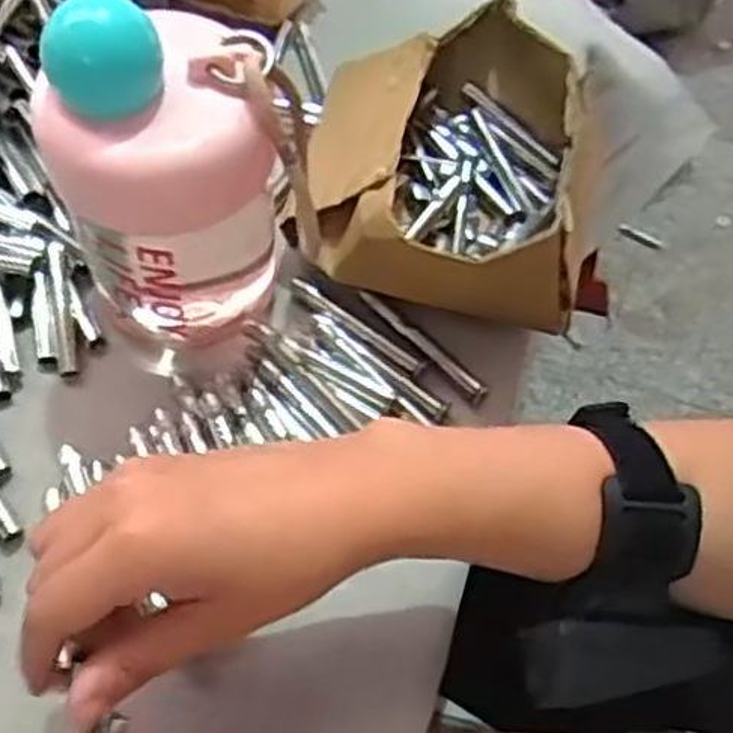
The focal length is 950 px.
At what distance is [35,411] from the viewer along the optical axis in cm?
43.4

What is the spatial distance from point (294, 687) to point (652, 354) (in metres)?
1.010

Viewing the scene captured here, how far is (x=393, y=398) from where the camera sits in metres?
0.433

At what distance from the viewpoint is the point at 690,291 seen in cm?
139.6

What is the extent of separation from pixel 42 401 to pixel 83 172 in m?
0.131

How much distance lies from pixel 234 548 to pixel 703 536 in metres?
0.168

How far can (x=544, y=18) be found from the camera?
613 millimetres

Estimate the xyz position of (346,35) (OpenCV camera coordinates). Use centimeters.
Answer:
(-1.3, -20.7, 61.4)

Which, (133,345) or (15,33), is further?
(15,33)

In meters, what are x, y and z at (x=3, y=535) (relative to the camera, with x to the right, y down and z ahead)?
(-0.152, 0.071, 0.393)

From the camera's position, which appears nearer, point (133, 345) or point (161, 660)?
point (161, 660)

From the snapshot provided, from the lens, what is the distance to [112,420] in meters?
0.429

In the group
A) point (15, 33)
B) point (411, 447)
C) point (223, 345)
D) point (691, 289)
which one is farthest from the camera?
point (691, 289)

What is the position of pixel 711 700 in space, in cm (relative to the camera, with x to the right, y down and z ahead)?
(14.1, 13.7, 38.8)

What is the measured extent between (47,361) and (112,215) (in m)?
0.111

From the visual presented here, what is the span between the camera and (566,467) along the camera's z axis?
0.334 meters

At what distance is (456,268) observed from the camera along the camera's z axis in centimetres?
41.3

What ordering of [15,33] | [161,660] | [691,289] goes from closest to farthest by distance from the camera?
[161,660]
[15,33]
[691,289]

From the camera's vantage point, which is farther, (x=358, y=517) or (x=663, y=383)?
(x=663, y=383)

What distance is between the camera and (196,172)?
1.170 ft

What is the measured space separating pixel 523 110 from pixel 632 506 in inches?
11.25

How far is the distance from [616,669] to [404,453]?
112 millimetres

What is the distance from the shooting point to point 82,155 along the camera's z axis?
349 mm
